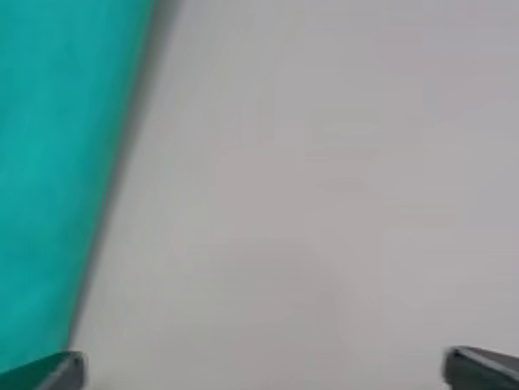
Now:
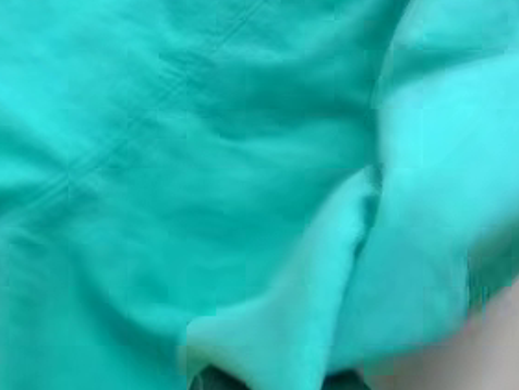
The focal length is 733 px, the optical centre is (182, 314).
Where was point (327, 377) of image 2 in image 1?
on the gripper
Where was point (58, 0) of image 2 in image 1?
out of view
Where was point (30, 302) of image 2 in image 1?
out of view
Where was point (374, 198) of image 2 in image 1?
moved
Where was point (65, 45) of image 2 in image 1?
out of view
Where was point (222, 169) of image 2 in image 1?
out of view
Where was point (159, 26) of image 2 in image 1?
out of view
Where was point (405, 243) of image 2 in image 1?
out of view
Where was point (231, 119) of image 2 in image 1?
out of view
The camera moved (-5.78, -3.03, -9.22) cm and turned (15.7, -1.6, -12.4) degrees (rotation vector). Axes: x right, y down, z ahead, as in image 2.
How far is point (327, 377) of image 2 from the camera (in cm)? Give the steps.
Match in image 1: it moves with the camera, so can't triangulate
Estimated depth ≈ 7.6 cm
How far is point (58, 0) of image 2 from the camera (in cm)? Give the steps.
Match in image 1: out of view, so can't triangulate
Estimated depth ≈ 22.8 cm
